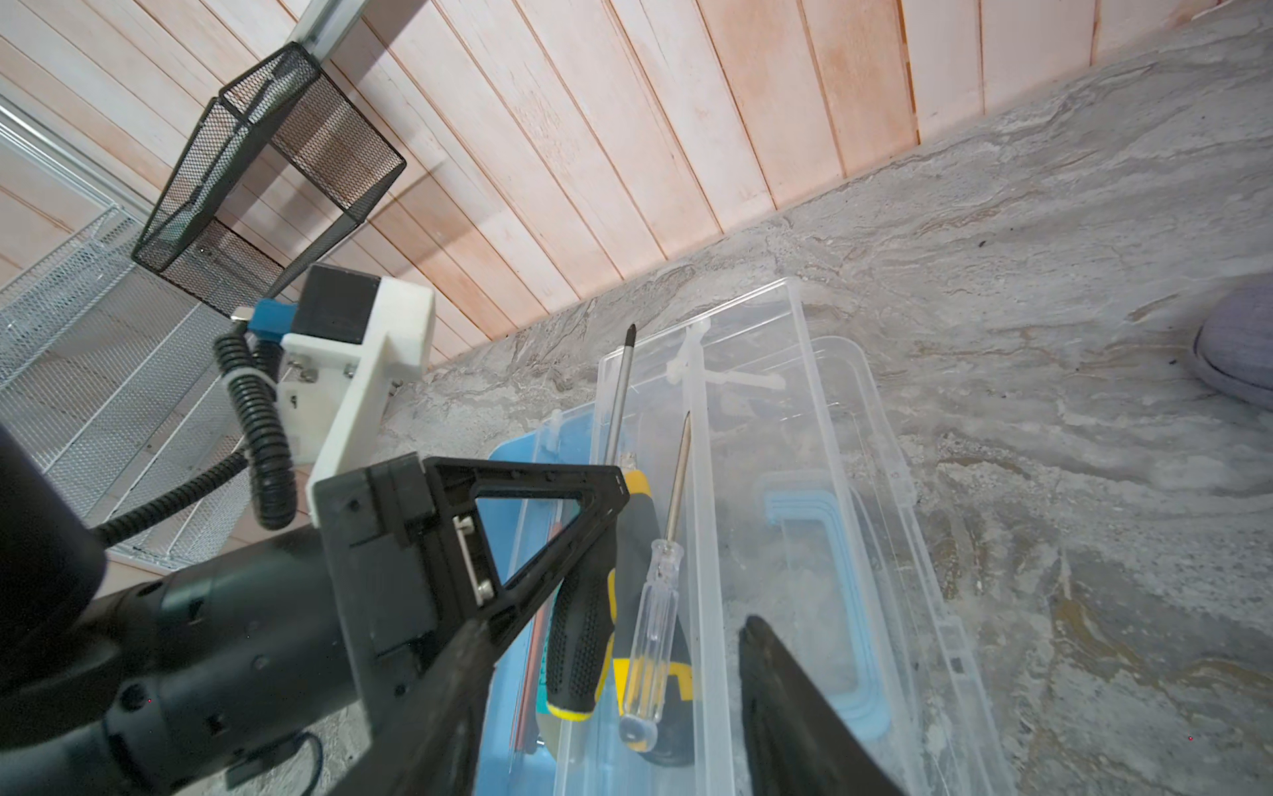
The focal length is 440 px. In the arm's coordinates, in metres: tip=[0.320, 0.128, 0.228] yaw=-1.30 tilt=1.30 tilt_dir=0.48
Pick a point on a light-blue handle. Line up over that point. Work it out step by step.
Light-blue handle: pixel (849, 596)
Where the gripper would land: (852, 755)
Gap right in the image ≈ 0.024 m
Gap up in the image ≈ 0.066 m
Image right, in the arm's axes = (cos(yaw), sin(yaw)) = (cos(-1.30), sin(-1.30)) = (0.267, -0.964)
Image up, in the arm's axes = (-sin(yaw), cos(yaw)) = (0.964, 0.267)
Move = gap right · image right + gap up · image up = 0.024 · (0.267, -0.964) + 0.066 · (0.964, 0.267) = (0.070, -0.006) m
New position = tip + move = (0.320, 0.128) + (0.070, -0.006) = (0.390, 0.122) m
Length of the move = √(0.070² + (-0.006)²) = 0.070 m
Lined up to begin with (within 0.02 m)? 0.070 ≥ 0.02, so no
